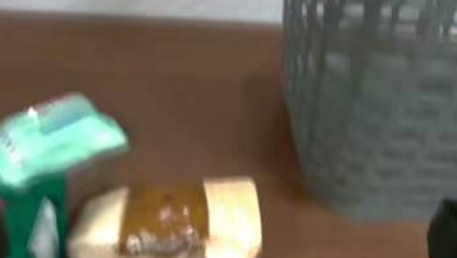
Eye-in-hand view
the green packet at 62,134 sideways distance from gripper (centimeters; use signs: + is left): 15.6
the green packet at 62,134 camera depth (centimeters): 38.6
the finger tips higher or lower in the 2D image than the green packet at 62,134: lower
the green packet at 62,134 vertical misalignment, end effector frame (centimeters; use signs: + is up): -14.6
